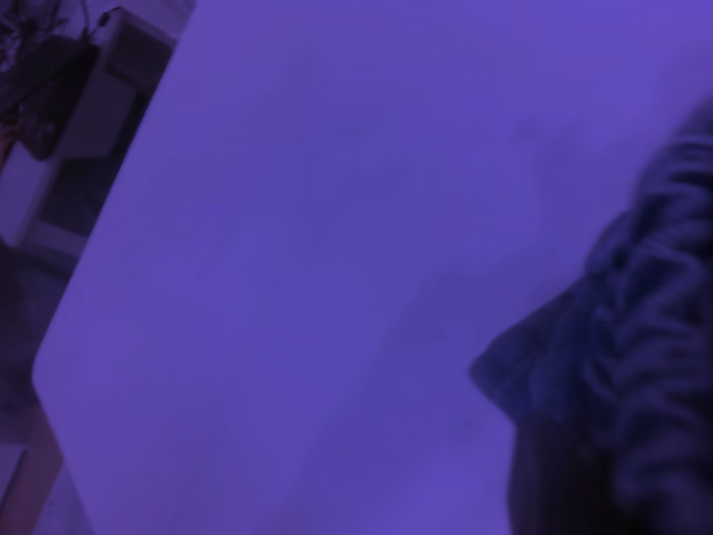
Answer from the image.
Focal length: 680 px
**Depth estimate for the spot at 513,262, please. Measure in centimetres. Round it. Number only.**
34

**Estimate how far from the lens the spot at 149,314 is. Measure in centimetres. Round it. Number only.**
61

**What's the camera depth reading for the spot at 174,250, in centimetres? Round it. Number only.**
61

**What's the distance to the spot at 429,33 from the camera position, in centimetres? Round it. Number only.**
43

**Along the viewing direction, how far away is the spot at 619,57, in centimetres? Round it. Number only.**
32

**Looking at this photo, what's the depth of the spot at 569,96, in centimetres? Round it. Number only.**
34

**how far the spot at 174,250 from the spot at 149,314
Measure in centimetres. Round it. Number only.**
6

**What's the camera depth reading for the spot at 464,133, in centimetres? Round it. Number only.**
39

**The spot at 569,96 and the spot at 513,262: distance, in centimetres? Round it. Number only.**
9

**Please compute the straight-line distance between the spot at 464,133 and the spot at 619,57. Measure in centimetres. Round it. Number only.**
9

